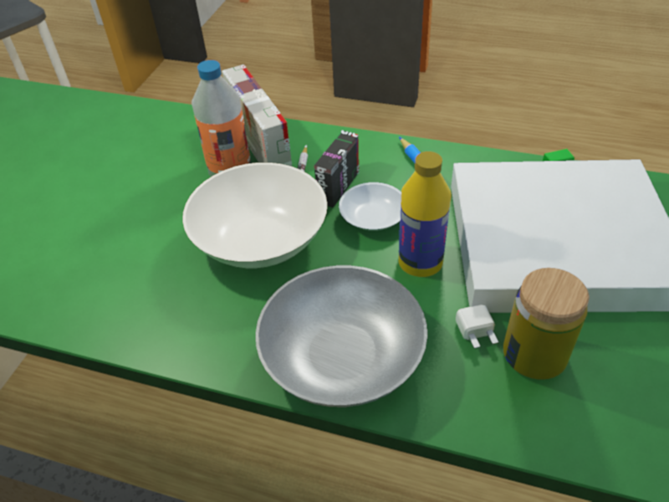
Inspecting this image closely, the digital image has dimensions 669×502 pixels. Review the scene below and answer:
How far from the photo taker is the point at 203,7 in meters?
2.777

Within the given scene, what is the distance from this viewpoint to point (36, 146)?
1.043 metres

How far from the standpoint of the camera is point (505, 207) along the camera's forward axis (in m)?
0.831

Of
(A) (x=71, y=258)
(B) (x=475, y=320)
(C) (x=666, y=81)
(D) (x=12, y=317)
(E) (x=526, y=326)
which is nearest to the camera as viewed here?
(E) (x=526, y=326)

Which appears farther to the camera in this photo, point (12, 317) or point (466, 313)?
point (12, 317)

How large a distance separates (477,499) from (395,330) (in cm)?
75.6

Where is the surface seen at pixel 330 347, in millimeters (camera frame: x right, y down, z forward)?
(-4, 112, 741)

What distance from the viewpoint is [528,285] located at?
650 mm

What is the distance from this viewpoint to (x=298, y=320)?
0.760 meters

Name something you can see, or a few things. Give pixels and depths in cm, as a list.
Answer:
- bowl [255,214]: 90.1 cm
- plug [476,325]: 73.1 cm

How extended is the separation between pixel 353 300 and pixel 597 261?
0.293m

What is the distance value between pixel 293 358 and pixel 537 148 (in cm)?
162.6

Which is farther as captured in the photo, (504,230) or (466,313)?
(504,230)

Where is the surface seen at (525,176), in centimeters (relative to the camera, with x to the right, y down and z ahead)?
(25.9, -10.1, 87.0)

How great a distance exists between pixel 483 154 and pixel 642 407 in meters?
0.445

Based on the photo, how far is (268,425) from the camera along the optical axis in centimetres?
146.5

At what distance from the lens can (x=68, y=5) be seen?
9.844 ft

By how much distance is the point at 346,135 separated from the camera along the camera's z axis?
91.0cm
